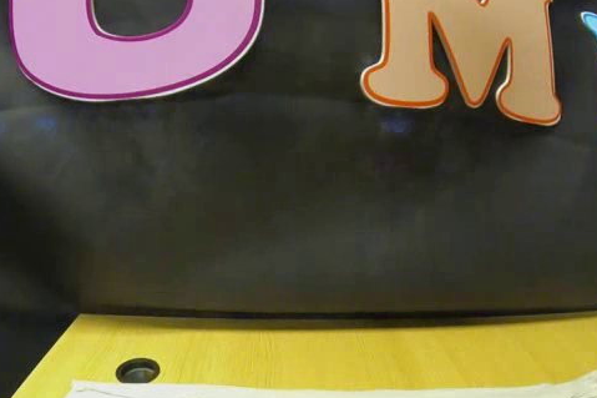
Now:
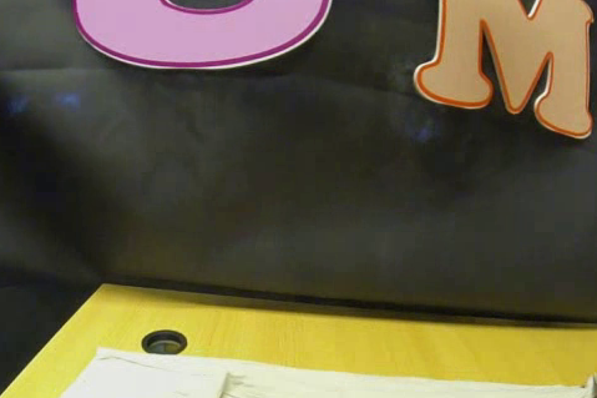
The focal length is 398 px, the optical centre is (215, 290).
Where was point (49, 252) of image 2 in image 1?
[22, 288]
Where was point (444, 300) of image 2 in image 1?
[421, 305]
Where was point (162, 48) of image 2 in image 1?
[101, 79]
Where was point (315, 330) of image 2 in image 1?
[290, 346]
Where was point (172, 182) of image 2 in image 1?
[129, 213]
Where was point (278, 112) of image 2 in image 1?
[224, 134]
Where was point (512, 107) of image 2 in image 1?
[472, 101]
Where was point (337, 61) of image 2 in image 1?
[279, 74]
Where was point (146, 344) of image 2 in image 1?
[120, 374]
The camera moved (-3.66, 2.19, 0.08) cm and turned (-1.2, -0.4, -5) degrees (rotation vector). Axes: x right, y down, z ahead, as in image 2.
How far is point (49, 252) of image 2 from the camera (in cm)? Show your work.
In image 1: (22, 288)
Lens distortion: too large to triangulate
Estimated depth ≈ 51.7 cm
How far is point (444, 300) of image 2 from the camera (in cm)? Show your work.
In image 1: (421, 305)
Lens distortion: too large to triangulate
Estimated depth ≈ 48.2 cm
